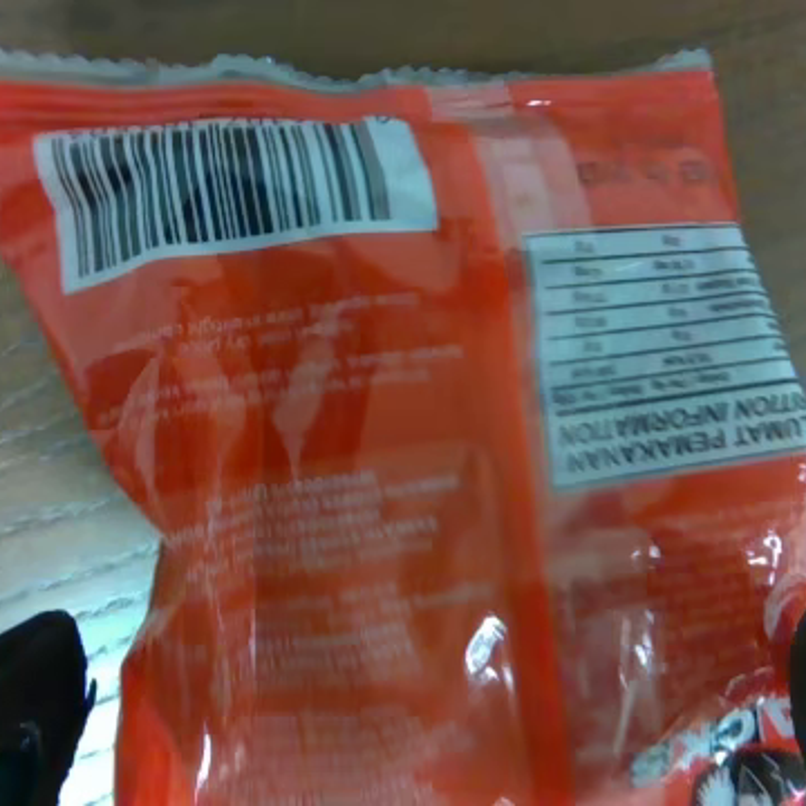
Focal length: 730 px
Is the red glossy biscuit-treat packet at (395, 292) within 2.4 cm of the gripper's line of approach? True or false? Answer: false
Along the approach axis only, how far from the fingertips to the red glossy biscuit-treat packet at (395, 292)? Give it in cm. Roughly is fine. Answer: approx. 1 cm
